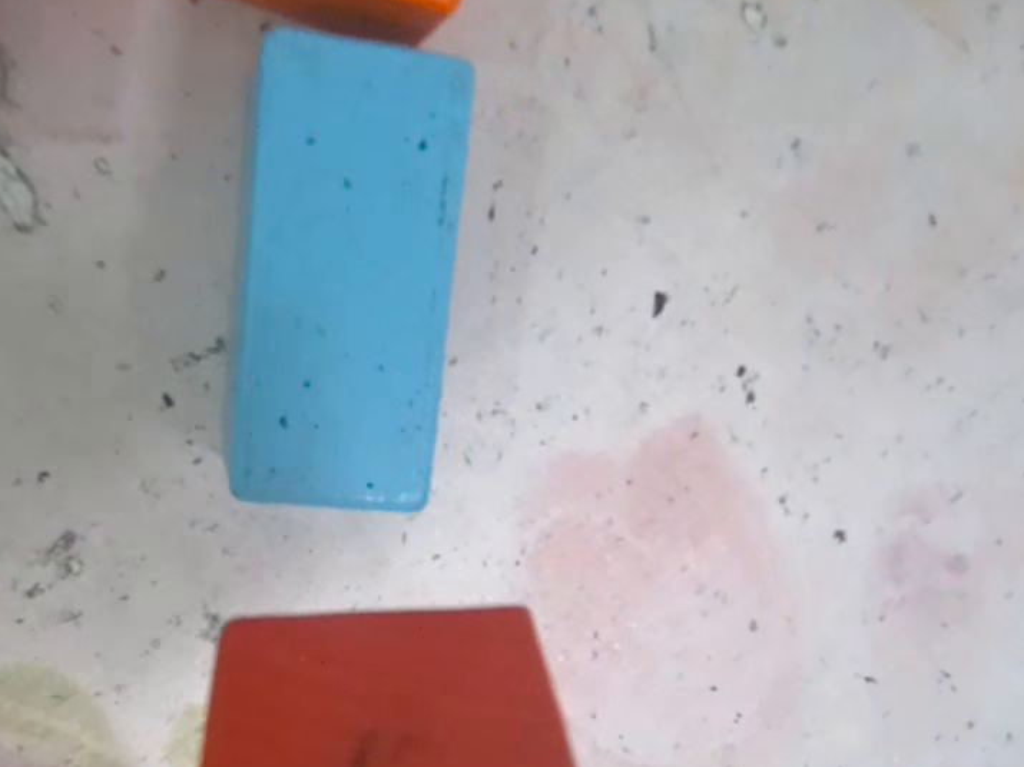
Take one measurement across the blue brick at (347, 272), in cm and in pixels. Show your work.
Physical size ≈ 2.8 cm
Endpoints: (243, 261), (449, 283)
Size in pixels = √((449 - 243)² + (283 - 261)²) = 207 px
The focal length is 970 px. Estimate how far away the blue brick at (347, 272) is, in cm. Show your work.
Depth = focal length × physical size / size in pixels = 970 × 2.8 / 207 = 13.1 cm
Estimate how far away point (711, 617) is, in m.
0.185
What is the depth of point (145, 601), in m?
0.161
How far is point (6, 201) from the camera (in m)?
0.145
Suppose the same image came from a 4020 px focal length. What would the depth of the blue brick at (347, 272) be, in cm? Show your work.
Depth = focal length × physical size / size in pixels = 4020 × 2.8 / 207 = 54.4 cm
